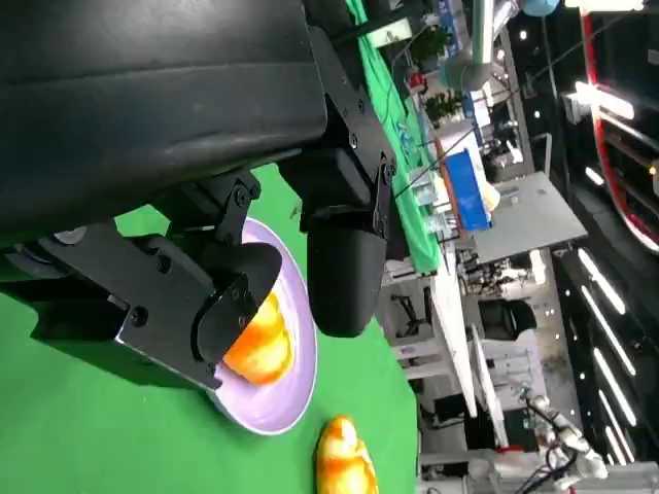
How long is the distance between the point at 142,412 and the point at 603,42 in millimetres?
5710

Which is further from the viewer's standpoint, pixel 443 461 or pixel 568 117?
pixel 568 117

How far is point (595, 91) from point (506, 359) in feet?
10.98

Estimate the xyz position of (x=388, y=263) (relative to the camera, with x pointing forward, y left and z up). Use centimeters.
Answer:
(119.6, -15.7, -4.5)

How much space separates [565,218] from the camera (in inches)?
55.60

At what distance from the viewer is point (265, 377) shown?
1.101ft

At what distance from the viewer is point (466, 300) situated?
340.1 centimetres

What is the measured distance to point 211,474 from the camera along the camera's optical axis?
0.29 meters

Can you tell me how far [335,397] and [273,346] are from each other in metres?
0.22

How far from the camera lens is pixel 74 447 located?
0.21m

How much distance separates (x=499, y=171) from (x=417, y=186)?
461.0cm

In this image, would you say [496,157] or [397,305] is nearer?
[397,305]

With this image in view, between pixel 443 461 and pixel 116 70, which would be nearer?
pixel 116 70

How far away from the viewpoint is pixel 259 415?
0.35 meters

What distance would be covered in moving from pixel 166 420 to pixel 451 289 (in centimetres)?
152.6

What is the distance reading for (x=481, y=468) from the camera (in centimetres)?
270.5

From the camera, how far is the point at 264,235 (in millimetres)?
420

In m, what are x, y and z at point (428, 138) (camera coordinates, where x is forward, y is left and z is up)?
(1.691, -0.391, 0.461)

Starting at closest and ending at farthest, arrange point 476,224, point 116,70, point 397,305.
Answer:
point 116,70, point 476,224, point 397,305

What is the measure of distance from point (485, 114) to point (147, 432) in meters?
5.52

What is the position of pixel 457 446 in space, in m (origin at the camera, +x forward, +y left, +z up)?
(3.599, -1.095, -1.775)

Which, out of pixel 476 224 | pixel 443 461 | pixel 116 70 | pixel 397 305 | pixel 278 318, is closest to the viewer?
pixel 116 70

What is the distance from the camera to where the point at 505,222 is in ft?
5.00
